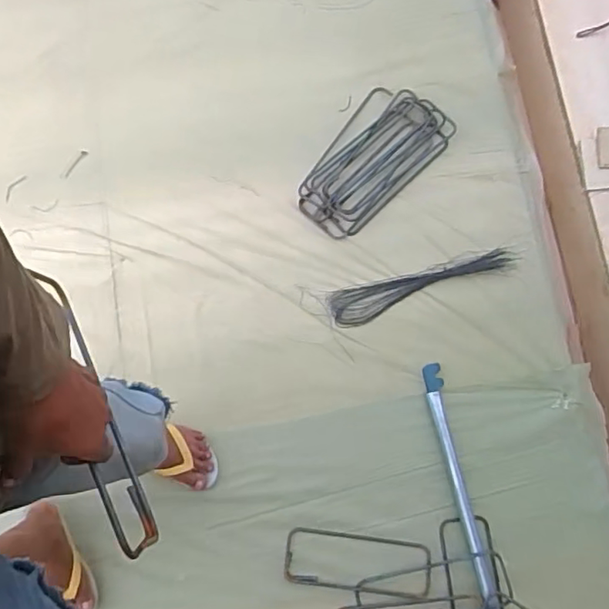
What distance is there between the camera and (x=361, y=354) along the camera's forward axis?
1.31 meters

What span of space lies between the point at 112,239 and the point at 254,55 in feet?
2.01

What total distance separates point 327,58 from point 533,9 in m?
0.57

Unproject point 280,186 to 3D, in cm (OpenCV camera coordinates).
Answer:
(-5.7, -28.4, 137.3)

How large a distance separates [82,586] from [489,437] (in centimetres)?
90.2

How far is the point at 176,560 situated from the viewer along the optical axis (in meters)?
1.20

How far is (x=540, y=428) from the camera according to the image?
1272 mm

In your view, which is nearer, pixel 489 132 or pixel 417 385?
pixel 417 385

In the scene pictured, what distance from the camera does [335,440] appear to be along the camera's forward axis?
48.94 inches

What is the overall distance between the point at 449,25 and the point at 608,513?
125.2 centimetres

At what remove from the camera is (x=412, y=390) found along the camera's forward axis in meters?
1.29

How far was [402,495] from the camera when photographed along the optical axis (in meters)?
1.22

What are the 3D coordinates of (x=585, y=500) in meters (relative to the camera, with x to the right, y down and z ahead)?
(0.613, 0.428, 1.245)

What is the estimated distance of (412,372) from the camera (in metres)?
1.30

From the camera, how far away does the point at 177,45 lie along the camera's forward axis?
151.3 centimetres

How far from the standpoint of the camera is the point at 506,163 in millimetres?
1424

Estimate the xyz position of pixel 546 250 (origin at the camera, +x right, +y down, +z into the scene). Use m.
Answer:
(0.582, -0.129, 1.372)

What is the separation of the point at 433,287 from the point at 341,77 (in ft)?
1.95

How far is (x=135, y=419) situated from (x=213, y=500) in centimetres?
50.7

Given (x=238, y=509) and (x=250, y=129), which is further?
(x=250, y=129)
